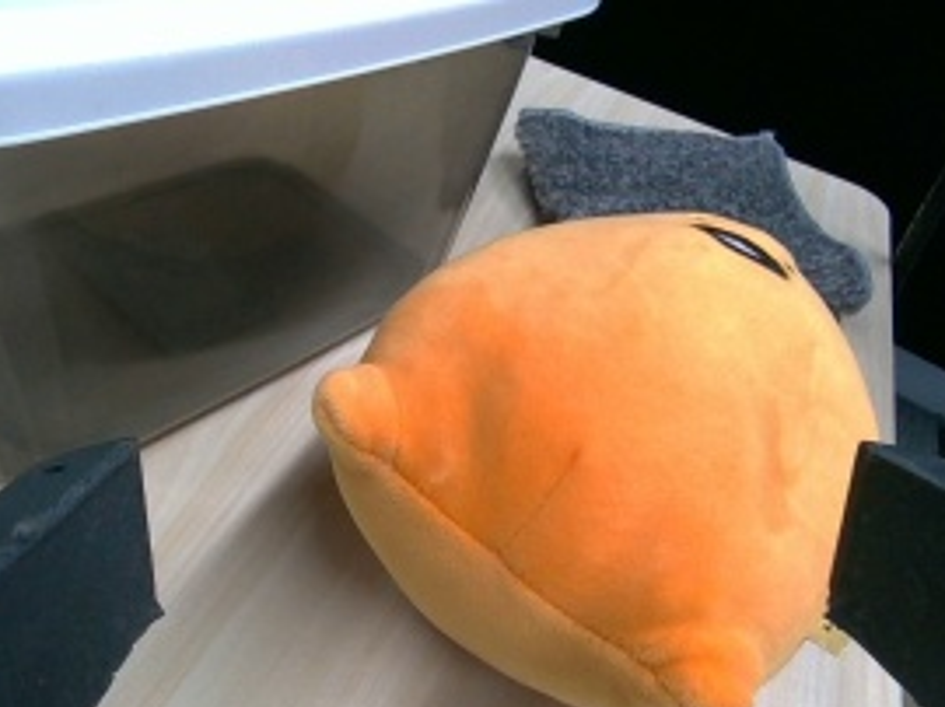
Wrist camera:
Horizontal centring requires the translucent grey box seen at <155, 285> to move toward the right.
The photo shows the toy seen at <593, 435>, relative to the translucent grey box seen at <155, 285>, on the right.
In image terms, the vertical direction the translucent grey box seen at <155, 285> must move to reach the toy seen at <593, 435> is down.
